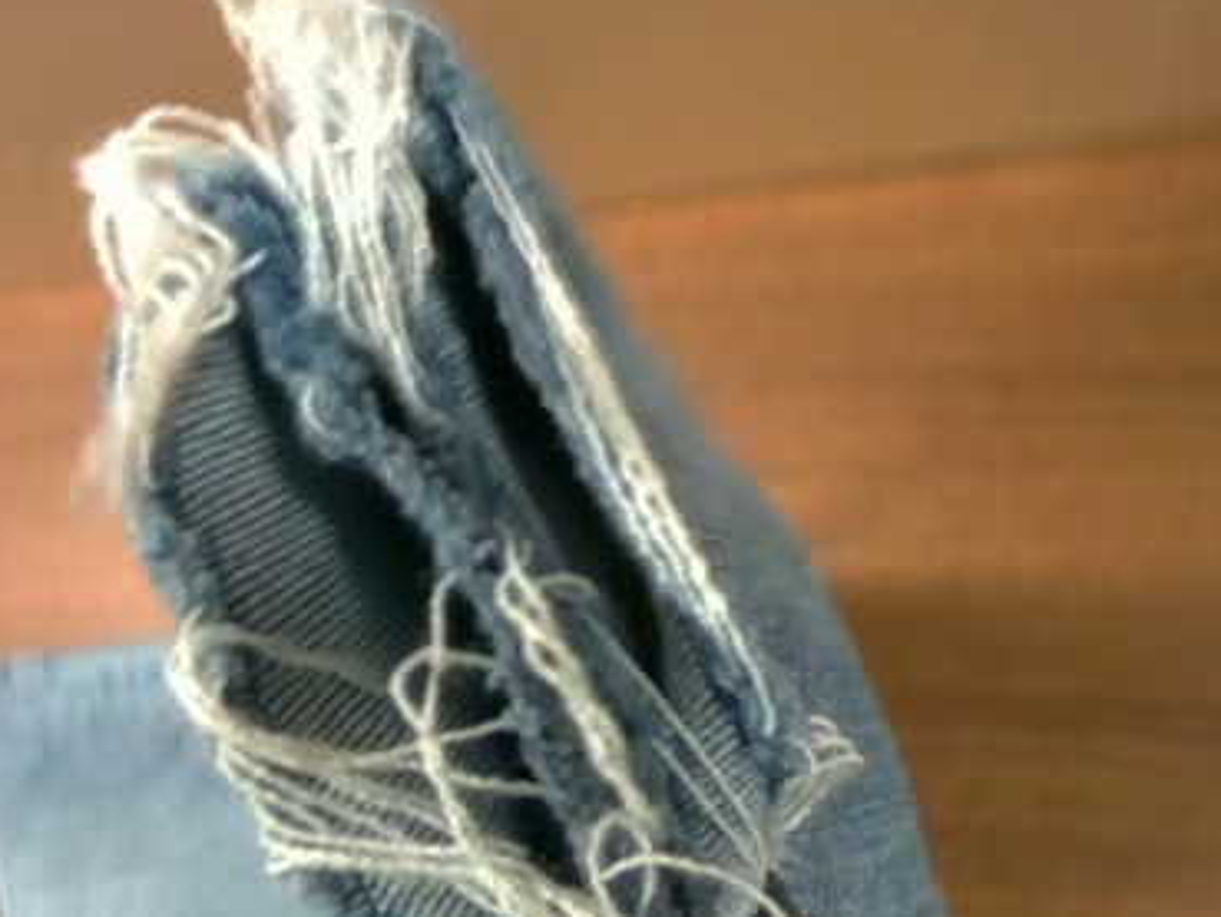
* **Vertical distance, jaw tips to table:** 11.5 inches
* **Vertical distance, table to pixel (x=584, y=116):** 2.5 inches
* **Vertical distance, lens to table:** 15.3 inches
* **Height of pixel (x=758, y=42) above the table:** 3.4 inches
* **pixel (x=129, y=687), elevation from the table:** 0.0 inches
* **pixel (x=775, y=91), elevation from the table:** 2.4 inches
